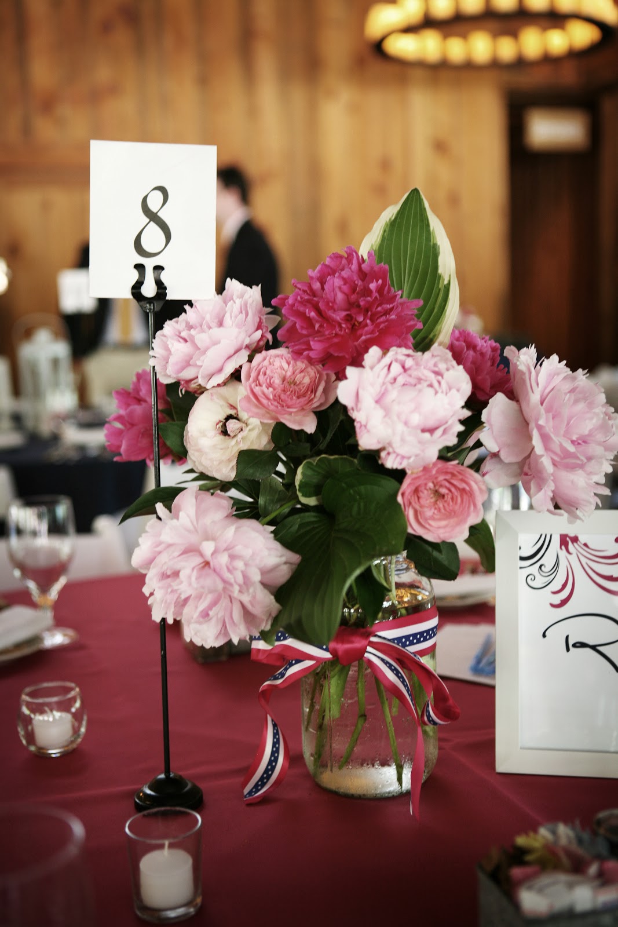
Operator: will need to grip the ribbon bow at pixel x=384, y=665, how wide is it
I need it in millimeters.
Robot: 136 millimeters
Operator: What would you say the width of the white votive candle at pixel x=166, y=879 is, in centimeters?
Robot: 3.8 centimeters
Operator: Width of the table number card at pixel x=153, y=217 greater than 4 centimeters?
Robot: yes
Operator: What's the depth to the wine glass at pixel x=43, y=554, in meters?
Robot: 1.426 meters
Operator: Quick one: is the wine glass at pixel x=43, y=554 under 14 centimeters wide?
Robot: yes
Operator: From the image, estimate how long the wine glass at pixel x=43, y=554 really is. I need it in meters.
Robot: 0.155 meters
